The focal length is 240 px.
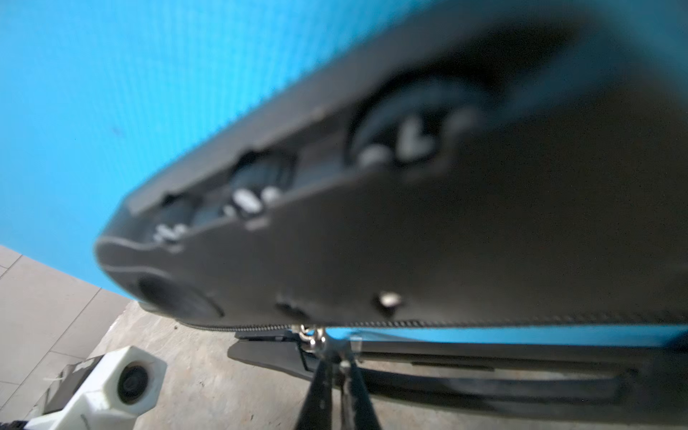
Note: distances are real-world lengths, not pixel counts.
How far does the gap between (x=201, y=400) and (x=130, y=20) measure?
28.6 cm

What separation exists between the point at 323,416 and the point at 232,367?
0.705 ft

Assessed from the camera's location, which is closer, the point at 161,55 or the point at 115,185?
the point at 161,55

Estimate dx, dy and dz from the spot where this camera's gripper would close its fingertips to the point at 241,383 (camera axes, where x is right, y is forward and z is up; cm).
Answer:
(-8.2, 12.7, -8.1)

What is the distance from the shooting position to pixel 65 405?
143 millimetres

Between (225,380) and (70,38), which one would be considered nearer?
(70,38)

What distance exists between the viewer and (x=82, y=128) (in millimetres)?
62

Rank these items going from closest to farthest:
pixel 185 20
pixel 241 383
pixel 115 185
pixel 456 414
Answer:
pixel 185 20, pixel 115 185, pixel 456 414, pixel 241 383

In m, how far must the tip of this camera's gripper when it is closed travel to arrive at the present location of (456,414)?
0.09

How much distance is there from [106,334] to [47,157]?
63.8 cm

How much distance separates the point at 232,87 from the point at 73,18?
0.092 feet

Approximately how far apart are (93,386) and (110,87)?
0.18 meters

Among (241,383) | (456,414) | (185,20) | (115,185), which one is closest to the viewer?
(185,20)

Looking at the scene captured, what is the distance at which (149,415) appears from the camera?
0.881 ft

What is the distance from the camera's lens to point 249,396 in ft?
0.69

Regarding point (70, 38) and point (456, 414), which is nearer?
point (70, 38)

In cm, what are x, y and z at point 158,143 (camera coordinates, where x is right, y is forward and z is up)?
(-4.3, 5.9, 2.0)

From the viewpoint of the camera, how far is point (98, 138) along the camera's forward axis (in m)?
0.06

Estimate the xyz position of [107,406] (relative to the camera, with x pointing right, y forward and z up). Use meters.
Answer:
(-0.140, 0.149, -0.102)

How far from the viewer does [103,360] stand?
0.542ft

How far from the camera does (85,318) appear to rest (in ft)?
1.61

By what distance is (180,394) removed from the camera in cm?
25.9

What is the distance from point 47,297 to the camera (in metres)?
0.46

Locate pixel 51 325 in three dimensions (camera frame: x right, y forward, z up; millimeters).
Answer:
(-542, 463, -170)

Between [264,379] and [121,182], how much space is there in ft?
0.64

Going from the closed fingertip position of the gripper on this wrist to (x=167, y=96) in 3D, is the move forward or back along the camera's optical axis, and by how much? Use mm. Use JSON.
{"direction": "back", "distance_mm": 42}

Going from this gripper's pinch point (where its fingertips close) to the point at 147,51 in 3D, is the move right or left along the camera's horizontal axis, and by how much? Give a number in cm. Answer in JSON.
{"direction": "left", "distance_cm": 3.5}
